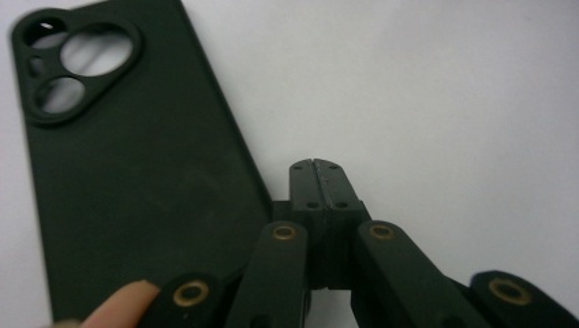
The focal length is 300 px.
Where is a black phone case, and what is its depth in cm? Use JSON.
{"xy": [153, 201], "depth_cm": 9.5}
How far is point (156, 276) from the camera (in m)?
0.087
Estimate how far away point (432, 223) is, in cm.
11.6
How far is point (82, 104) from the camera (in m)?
0.106
